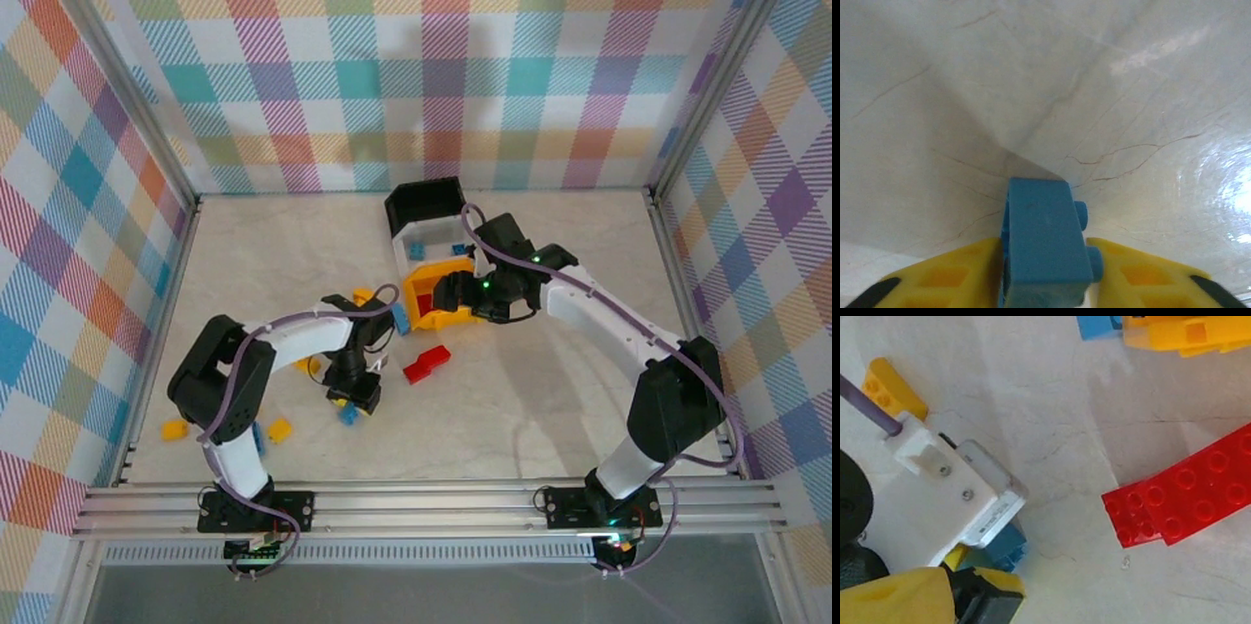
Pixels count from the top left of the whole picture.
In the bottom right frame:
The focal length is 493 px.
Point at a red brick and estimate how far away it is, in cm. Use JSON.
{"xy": [1199, 483], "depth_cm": 22.1}
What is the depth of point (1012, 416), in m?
0.320
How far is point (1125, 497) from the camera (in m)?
0.259
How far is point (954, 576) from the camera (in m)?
0.264
